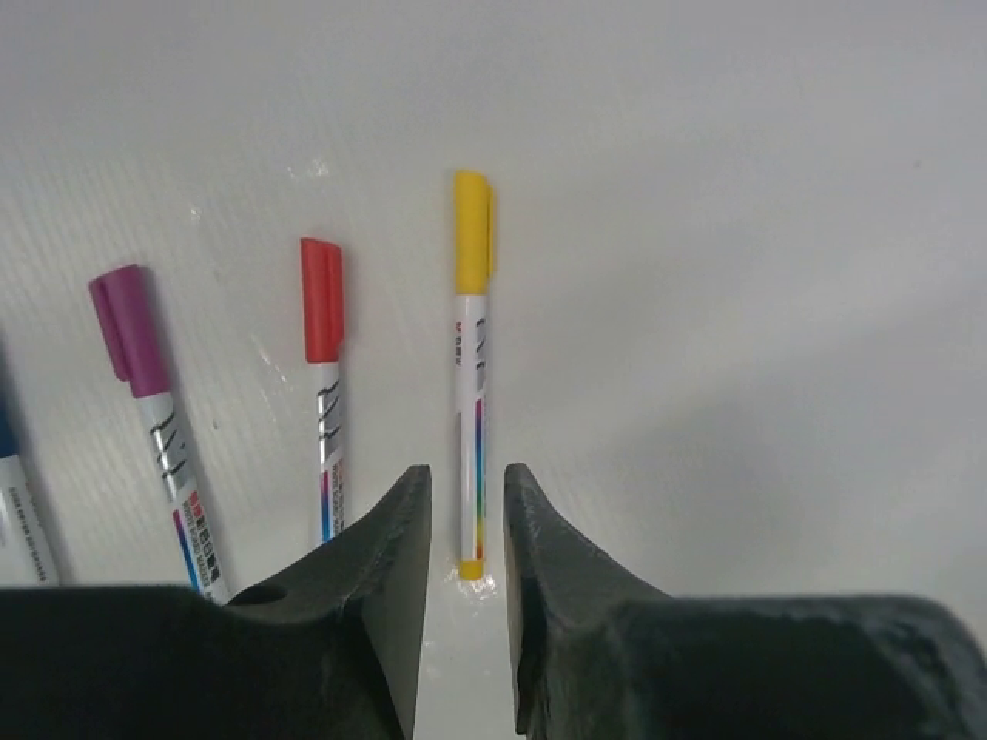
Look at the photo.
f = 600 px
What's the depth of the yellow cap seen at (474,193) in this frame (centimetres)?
20.2 centimetres
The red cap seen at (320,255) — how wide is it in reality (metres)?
0.012 metres
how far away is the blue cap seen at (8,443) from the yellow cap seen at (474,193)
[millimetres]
166 millimetres
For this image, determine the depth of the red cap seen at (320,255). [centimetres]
19.3 centimetres
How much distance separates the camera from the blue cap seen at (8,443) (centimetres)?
18.3 centimetres
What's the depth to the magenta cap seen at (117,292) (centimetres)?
18.2 centimetres
